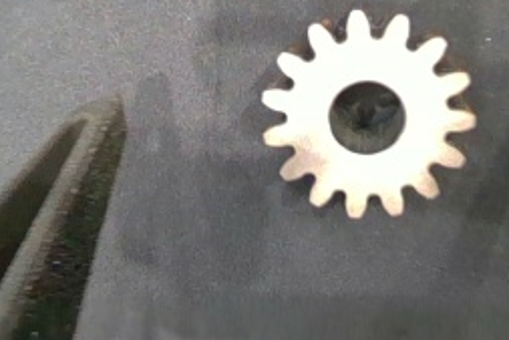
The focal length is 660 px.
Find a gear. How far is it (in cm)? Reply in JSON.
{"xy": [367, 59], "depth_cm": 12.7}
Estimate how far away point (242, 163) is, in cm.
16.0
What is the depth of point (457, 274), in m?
0.162
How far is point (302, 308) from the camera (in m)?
0.169
